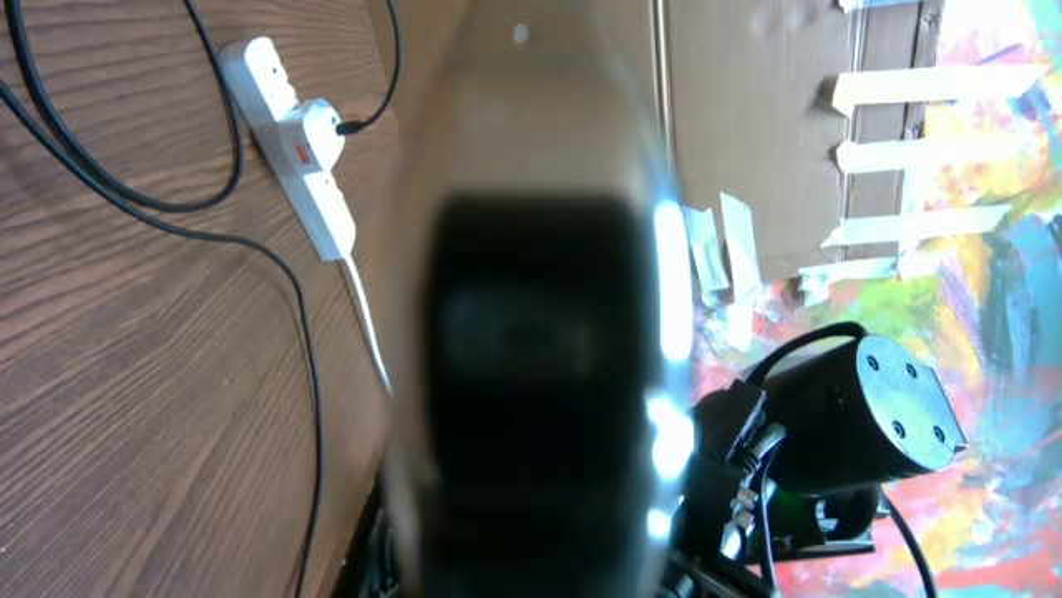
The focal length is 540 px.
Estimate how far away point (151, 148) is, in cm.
33.2
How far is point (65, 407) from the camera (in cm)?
25.3
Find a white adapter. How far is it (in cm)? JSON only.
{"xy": [292, 127], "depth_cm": 44.0}
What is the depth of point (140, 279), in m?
0.308
